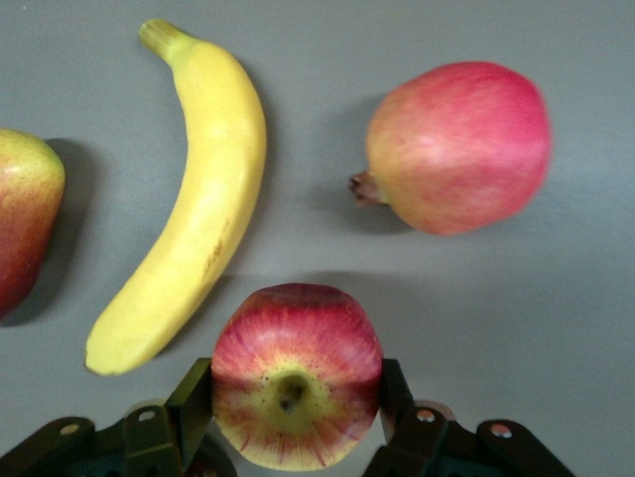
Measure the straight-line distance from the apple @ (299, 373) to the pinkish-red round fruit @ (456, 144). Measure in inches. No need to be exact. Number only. 4
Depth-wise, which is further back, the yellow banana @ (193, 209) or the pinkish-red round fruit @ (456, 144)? yellow banana
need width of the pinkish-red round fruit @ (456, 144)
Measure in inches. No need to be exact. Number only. 3
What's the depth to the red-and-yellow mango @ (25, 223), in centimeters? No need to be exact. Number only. 19
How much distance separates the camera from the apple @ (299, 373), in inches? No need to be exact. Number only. 5
